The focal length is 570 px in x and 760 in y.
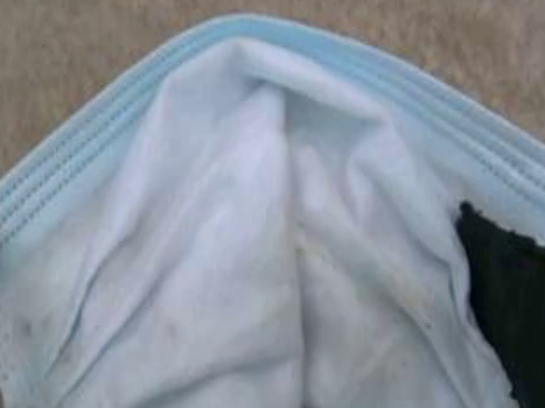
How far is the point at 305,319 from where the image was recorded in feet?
0.41

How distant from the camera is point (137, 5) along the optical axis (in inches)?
6.24

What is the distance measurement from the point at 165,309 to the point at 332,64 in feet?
0.19

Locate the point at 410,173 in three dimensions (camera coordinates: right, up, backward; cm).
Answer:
(2.9, 0.5, -13.1)

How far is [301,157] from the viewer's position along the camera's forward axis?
0.440 feet

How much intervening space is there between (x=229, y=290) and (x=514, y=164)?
67mm

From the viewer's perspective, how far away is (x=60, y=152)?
132mm

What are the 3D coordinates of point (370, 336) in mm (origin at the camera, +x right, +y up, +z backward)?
(20, -21, -125)

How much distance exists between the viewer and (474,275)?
125 mm

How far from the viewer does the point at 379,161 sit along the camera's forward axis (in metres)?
0.13

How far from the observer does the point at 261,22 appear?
13.8cm

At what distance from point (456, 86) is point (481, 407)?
6.0 centimetres

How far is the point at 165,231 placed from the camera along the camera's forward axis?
0.415 feet

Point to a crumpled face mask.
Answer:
[276,333]

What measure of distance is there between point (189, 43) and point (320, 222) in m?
0.04
